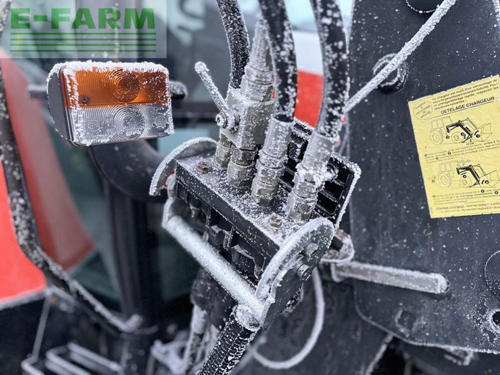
[request] is the metal rod @ (393, 276) over 0.6 in wide
A) Yes
B) No
[reply] A
[request] How far is it from the hydraulic coupler block @ (251, 227) over to the metal rod @ (393, 276)?
A) 12.2 in
B) 23.7 in
C) 6.3 in
D) 3.2 in
[reply] A
[request] Do you know how wide the frosted metal tube @ (214, 264) is?
A) 0.7 in
B) 1.1 in
C) 1.7 in
[reply] B
[request] From where this photo was taken, how far away is the marker light housing?
A) 17.7 in
B) 28.8 in
[reply] B
[request] How much does the amber lens @ (115, 87) measure along its longest side?
A) 1.5 in
B) 5.1 in
C) 2.7 in
D) 0.8 in
[reply] B
[request] I need the width of the hydraulic coupler block @ (251, 227).
A) 35.4 in
B) 18.4 in
C) 9.5 in
D) 4.9 in
[reply] C
[request] How long would a straight line from the marker light housing @ (110, 102) to the amber lens @ (115, 87) be?
A) 3.1 in
B) 0.8 in
C) 2.0 in
D) 1.2 in
[reply] B
[request] What size is the marker light housing along its longest edge?
A) 6.1 in
B) 2.9 in
[reply] A
